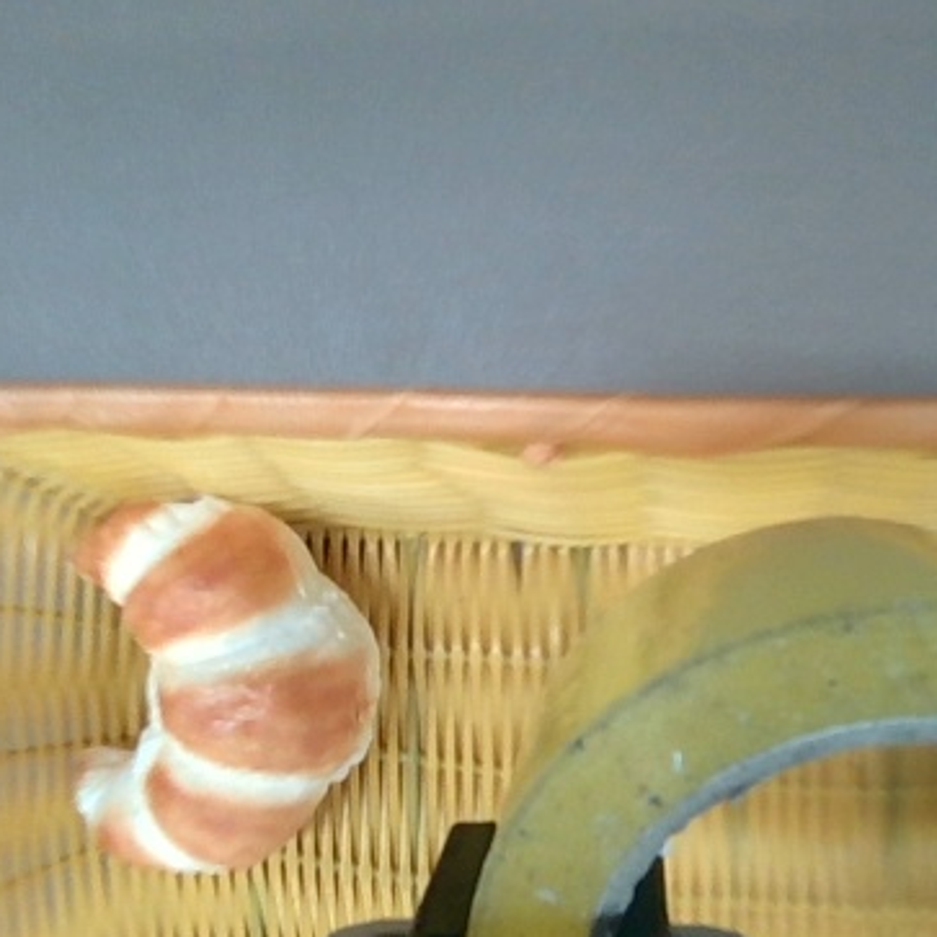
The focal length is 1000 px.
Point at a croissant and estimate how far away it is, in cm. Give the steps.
Position in the image: (233, 677)
Opposite edges: (225, 872), (233, 505)
Apparent size = √((233 − 225)² + (872 − 505)²) = 367 px
Real size ≈ 9.2 cm
Distance = focal length × real size / apparent size = 1000 × 9.2 / 367 = 25.1 cm
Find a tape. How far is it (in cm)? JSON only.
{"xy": [866, 664], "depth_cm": 11.5}
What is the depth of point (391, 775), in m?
0.285
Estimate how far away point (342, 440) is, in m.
0.217
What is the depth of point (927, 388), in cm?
26.8
